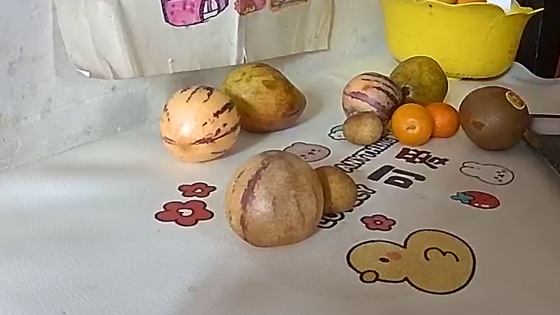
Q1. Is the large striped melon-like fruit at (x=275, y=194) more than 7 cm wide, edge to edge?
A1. Nope.

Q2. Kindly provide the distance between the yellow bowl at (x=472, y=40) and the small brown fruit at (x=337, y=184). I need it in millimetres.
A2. 384 mm.

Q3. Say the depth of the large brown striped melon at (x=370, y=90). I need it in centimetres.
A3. 41.6 cm.

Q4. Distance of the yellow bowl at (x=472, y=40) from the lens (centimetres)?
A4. 59.6 cm.

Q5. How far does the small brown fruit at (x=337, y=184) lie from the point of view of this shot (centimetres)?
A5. 29.7 cm.

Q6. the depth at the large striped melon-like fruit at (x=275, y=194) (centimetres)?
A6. 25.4 cm.

